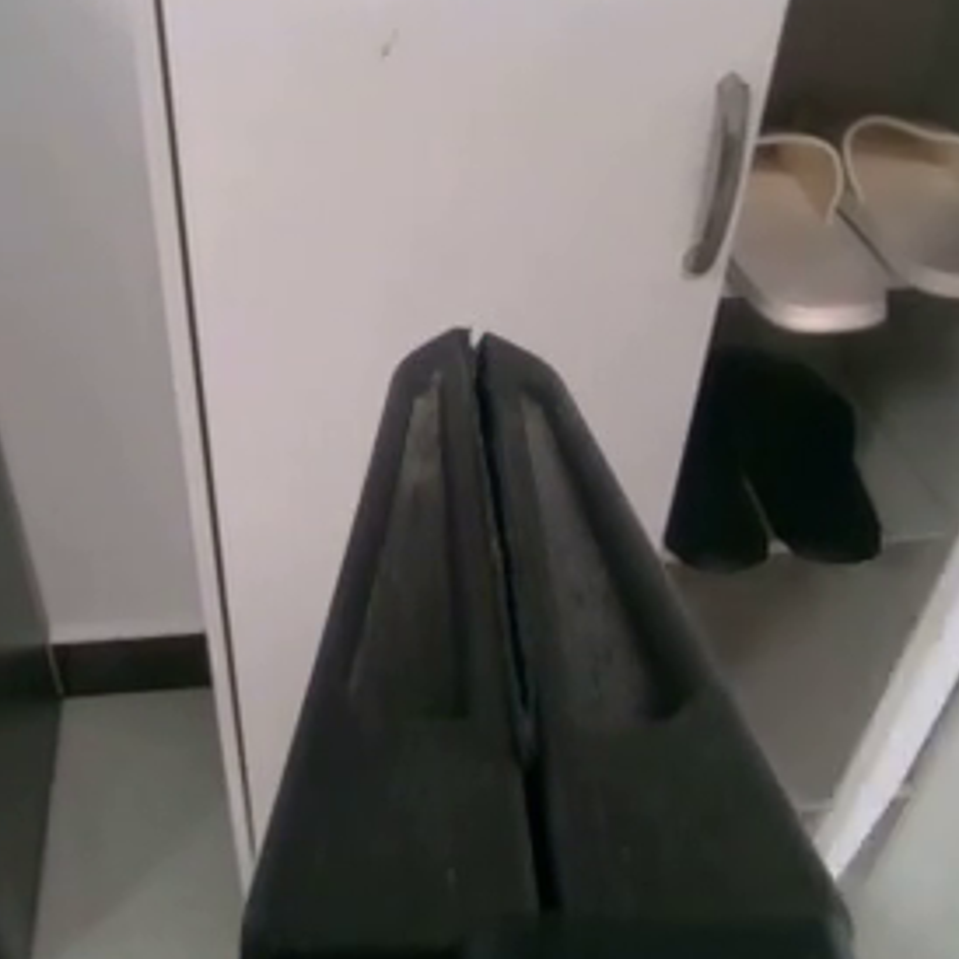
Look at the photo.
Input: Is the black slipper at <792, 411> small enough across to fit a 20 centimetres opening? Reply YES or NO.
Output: YES.
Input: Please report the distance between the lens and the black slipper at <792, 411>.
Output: Approximately 85.3 centimetres.
